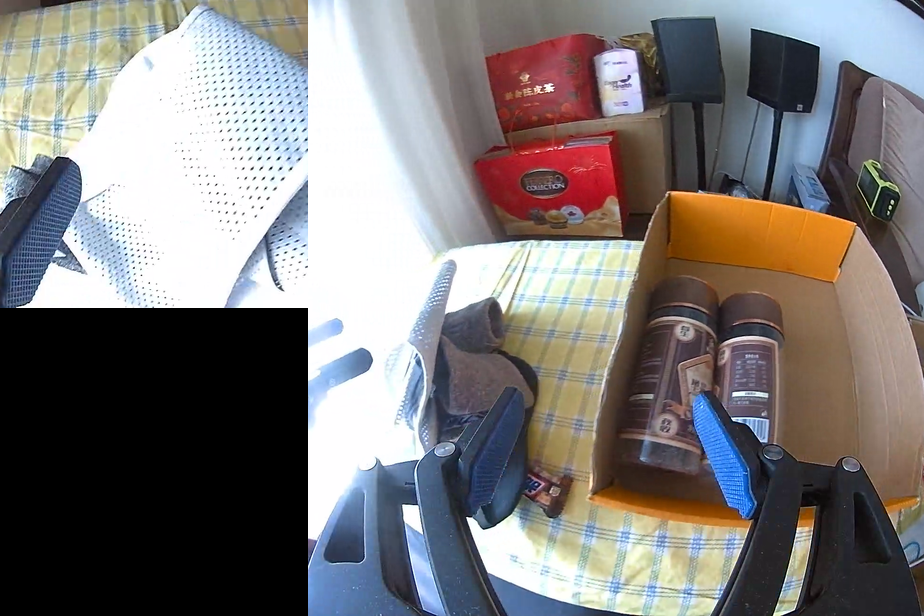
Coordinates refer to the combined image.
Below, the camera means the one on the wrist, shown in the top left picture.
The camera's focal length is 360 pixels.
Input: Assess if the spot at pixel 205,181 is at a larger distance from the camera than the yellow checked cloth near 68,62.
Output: No.
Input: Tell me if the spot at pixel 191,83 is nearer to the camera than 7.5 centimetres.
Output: No.
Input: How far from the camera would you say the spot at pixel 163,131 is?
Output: 18.8 centimetres.
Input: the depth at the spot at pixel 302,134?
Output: 13.7 centimetres.
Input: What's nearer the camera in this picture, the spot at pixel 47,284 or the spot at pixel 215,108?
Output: The spot at pixel 215,108.
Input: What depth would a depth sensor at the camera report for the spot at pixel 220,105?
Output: 16.4 centimetres.
